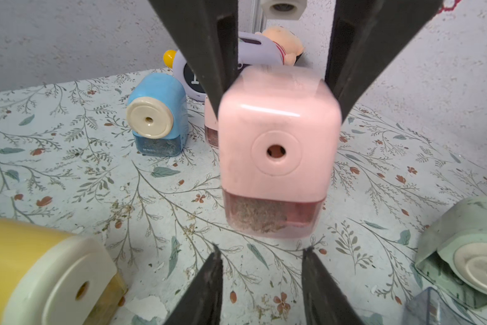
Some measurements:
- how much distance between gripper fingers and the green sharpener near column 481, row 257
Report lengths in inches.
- 7 inches.
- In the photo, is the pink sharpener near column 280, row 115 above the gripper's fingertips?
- Yes.
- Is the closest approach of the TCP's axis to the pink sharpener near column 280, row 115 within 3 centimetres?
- No.
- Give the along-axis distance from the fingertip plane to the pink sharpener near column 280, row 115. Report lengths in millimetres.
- 7 millimetres.
